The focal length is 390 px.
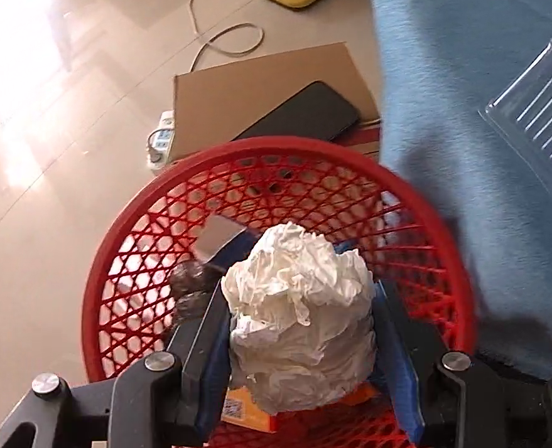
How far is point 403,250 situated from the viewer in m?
0.254

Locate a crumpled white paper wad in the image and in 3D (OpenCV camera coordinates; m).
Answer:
(301, 322), at (0.006, 0.024, 0.093)

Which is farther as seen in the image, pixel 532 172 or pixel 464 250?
pixel 464 250

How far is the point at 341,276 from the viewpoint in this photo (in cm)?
9.8

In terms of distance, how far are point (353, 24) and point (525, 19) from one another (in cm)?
89.8

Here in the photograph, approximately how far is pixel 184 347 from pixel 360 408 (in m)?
0.217

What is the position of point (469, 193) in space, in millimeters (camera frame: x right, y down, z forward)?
(109, -16, 197)

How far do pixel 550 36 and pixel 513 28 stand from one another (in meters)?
0.033

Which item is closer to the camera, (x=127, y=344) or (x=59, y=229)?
(x=127, y=344)

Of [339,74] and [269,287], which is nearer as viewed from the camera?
[269,287]

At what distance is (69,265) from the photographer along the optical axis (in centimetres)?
84.0

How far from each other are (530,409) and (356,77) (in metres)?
0.416

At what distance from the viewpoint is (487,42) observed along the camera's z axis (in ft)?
0.658

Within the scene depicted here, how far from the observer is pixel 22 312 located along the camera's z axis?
0.809m

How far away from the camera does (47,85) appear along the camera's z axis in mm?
1081

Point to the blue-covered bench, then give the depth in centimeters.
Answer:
(524, 24), 20.4 centimeters

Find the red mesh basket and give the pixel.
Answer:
[128, 262]

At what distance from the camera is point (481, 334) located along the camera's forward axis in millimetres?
209

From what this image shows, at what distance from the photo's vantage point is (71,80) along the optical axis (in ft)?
3.502

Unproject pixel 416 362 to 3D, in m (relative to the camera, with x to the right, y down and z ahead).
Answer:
(0.030, 0.031, 0.076)
